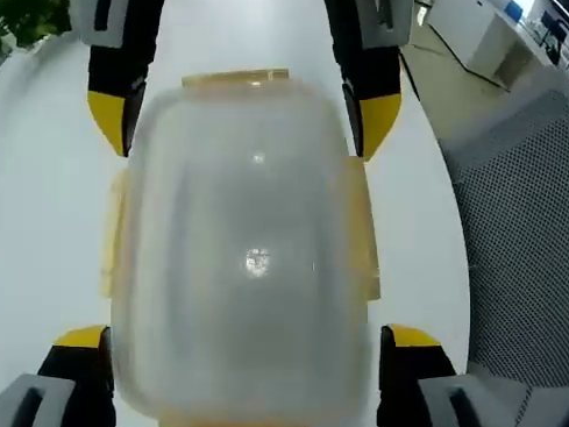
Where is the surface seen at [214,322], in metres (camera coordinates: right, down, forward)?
(-0.047, 0.076, 0.155)

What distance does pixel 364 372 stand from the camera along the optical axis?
0.146 m

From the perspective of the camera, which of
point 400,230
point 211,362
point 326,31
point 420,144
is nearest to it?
point 211,362

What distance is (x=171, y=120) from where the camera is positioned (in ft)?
0.683

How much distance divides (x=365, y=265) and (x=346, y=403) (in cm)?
10.7

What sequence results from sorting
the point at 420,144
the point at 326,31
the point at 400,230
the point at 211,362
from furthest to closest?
the point at 326,31
the point at 420,144
the point at 400,230
the point at 211,362

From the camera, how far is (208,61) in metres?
0.239

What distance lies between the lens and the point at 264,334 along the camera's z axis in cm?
15.4

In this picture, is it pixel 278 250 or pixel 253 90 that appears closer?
pixel 278 250

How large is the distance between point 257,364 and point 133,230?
5.55 inches

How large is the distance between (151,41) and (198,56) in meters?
0.211

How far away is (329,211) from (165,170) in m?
0.139

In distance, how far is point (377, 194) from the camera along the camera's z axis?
0.191m

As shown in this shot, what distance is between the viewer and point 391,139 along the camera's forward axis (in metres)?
0.210

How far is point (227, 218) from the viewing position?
179mm

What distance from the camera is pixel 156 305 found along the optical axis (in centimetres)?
15.5

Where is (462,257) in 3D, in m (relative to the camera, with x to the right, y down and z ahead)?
(0.161, 0.039, 0.176)

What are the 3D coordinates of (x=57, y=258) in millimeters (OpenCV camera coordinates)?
(-215, 44, 158)

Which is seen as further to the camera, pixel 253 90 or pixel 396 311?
pixel 253 90

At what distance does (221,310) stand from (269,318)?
34 mm

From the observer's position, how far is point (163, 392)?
133 millimetres

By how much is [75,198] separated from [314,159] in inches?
9.17

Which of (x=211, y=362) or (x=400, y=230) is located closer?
(x=211, y=362)
